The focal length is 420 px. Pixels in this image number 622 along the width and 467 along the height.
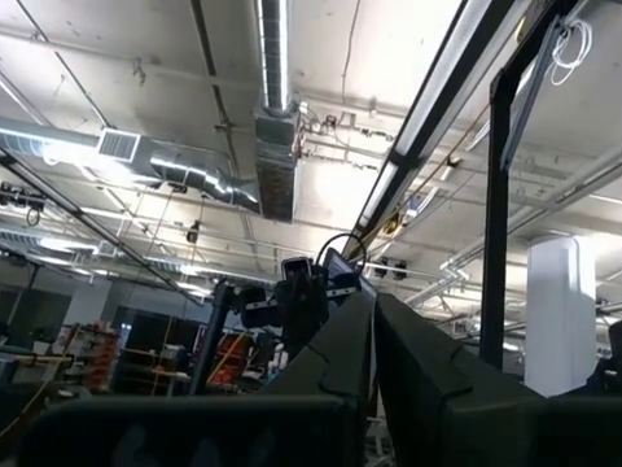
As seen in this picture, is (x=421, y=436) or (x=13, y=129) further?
(x=13, y=129)

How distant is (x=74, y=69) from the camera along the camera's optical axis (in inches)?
118.21

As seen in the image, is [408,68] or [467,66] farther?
[408,68]

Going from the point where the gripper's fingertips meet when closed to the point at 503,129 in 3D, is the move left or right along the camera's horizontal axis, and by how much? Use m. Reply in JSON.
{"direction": "right", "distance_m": 0.463}

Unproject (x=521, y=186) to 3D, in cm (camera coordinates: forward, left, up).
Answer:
(318.3, -164.8, 36.9)

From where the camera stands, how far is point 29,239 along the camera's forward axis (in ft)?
17.315

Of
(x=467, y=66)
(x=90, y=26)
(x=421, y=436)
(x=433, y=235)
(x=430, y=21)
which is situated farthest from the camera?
(x=433, y=235)

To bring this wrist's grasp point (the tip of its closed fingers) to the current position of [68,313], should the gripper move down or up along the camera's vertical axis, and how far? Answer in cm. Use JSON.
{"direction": "down", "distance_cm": 92.1}

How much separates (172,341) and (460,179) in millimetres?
3735

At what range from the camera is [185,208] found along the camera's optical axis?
4911mm

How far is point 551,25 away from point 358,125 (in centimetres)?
191.2

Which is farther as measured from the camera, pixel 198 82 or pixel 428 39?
pixel 198 82

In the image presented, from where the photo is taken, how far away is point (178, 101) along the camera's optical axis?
10.238 ft

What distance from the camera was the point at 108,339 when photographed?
15.574 feet

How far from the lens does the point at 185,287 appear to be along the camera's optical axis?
5.373 m

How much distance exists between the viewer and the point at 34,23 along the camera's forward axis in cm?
270.5

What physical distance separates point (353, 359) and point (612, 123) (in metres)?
3.058

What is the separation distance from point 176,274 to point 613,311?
5228 mm

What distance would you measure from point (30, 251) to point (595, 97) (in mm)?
5934

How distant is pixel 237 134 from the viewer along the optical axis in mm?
3339

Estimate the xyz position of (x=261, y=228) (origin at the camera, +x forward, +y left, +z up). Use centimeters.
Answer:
(494.0, 57.1, 5.1)

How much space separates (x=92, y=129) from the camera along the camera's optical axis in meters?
3.672

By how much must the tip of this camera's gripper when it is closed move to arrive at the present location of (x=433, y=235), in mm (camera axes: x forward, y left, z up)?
(4073, -1227, -1)

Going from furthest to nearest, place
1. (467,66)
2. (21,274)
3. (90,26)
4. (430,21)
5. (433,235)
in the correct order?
(21,274)
(433,235)
(90,26)
(430,21)
(467,66)

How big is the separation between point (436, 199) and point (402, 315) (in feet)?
11.782

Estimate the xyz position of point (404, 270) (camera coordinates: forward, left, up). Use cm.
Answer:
(496.8, -113.1, -44.3)

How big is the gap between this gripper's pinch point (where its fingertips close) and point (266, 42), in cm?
229.0
